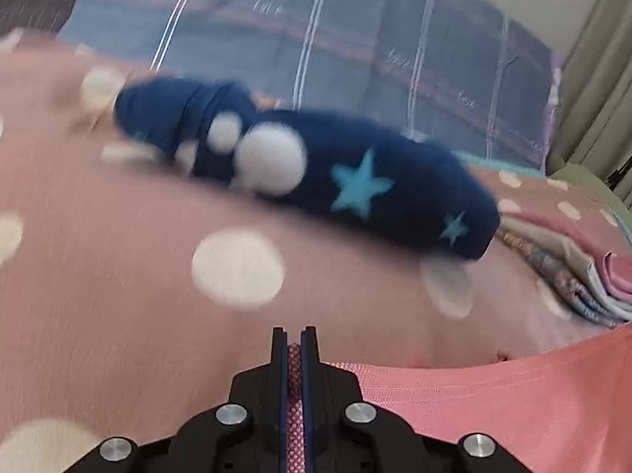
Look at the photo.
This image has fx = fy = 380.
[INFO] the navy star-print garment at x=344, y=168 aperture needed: 9 centimeters
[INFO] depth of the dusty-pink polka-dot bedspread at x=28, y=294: 19 centimeters
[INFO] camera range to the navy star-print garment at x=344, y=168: 31 centimeters
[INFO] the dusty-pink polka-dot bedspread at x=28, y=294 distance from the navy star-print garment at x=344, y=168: 25 centimeters
